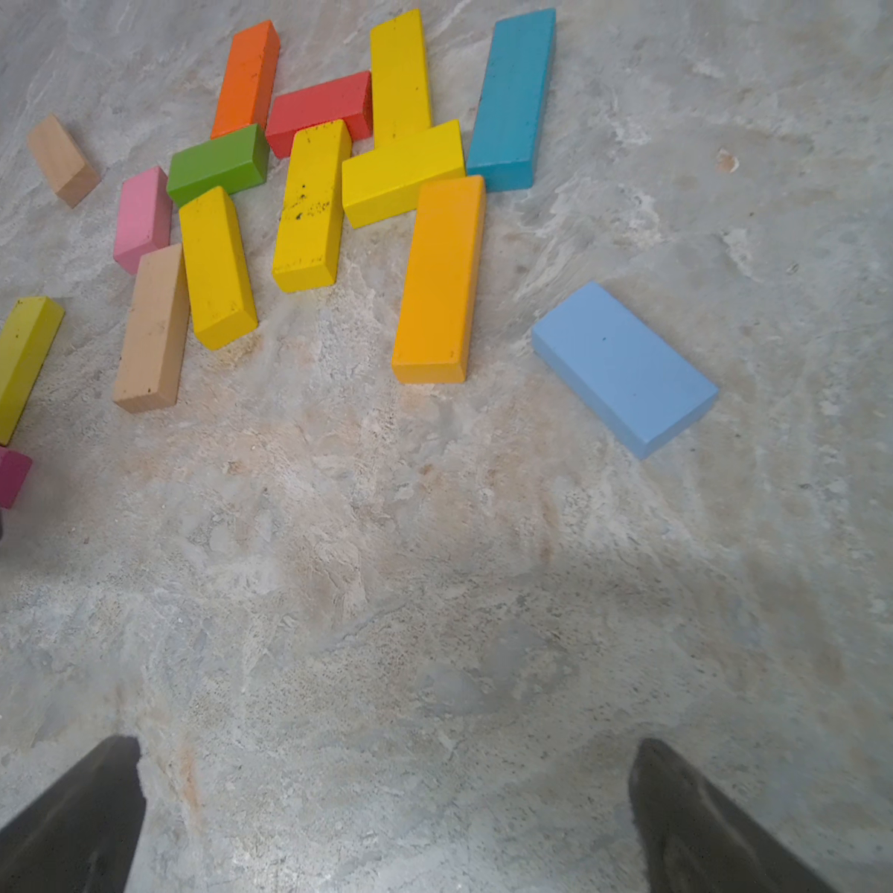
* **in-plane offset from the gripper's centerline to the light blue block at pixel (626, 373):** right 8.5 cm, then up 3.8 cm
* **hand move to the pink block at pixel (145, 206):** left 14.8 cm, then up 8.7 cm, then forward 28.2 cm
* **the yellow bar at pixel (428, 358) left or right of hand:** right
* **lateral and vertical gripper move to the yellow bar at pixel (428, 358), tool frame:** right 1.8 cm, then up 3.5 cm
